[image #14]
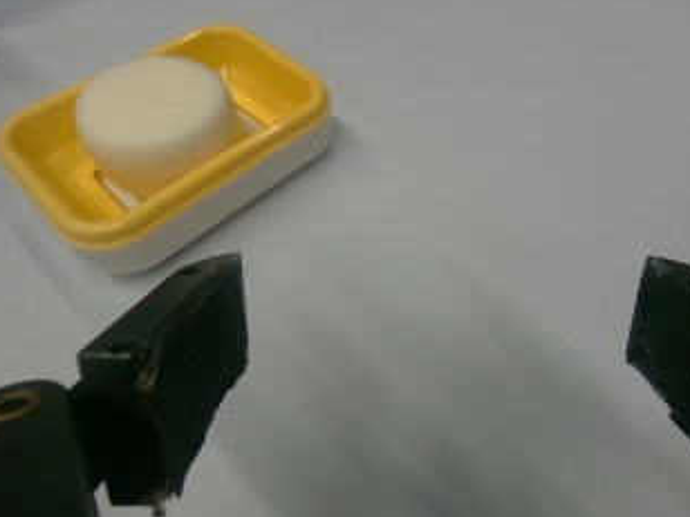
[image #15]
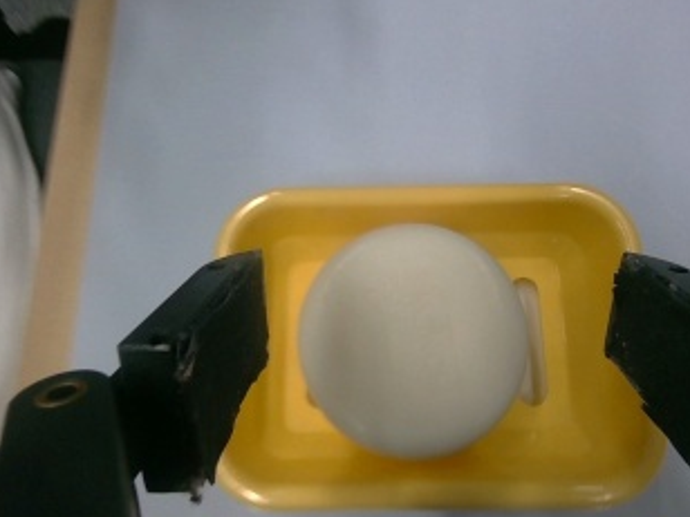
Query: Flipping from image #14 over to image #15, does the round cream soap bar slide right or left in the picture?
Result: right
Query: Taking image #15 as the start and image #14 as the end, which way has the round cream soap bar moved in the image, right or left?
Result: left
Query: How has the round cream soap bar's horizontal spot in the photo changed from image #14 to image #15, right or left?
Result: right
